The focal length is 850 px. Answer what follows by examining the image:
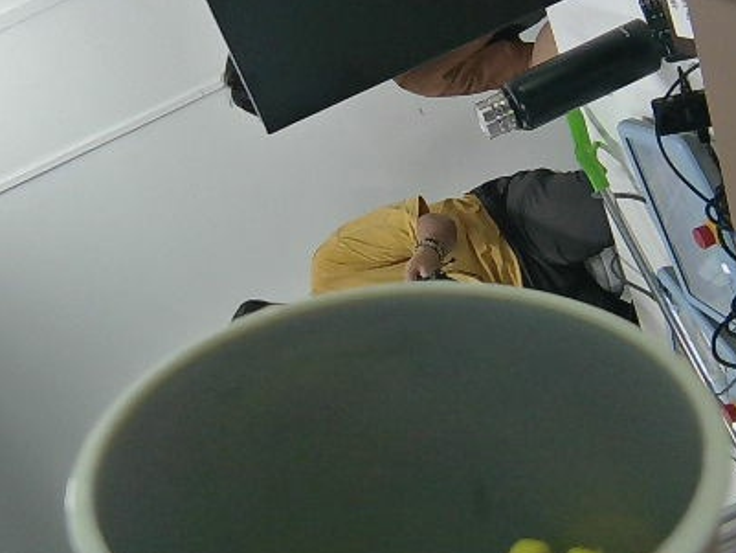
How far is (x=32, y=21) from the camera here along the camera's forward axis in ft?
7.811

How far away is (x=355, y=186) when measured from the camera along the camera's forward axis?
9.148 feet

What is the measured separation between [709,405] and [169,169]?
8.575ft

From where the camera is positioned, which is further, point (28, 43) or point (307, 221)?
point (307, 221)

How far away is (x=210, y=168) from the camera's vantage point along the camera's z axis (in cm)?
267.3

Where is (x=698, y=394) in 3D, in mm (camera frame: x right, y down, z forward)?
(60, 21, 157)

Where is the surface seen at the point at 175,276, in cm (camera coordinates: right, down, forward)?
(-64.2, 0.0, 281.4)

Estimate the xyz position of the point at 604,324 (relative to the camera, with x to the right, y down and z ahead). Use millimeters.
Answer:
(47, 9, 169)

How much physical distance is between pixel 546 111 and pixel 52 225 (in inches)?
80.16

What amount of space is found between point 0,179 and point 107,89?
1.432 feet

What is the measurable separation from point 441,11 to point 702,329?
2.548 feet

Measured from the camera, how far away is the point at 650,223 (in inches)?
52.27

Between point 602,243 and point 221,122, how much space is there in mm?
1298

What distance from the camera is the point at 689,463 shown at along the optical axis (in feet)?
0.517

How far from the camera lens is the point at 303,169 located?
2731 mm

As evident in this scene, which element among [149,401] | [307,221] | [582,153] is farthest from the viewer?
[307,221]

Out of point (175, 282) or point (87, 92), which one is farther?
point (175, 282)

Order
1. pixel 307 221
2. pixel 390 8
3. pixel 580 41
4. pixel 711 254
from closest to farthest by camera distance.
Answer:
1. pixel 390 8
2. pixel 711 254
3. pixel 580 41
4. pixel 307 221

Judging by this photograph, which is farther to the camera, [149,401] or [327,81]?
[327,81]

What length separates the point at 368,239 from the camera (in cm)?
215.0

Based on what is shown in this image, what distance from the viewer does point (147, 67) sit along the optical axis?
249.5cm

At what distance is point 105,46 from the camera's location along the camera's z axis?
244.7 cm

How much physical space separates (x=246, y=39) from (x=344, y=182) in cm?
210.1
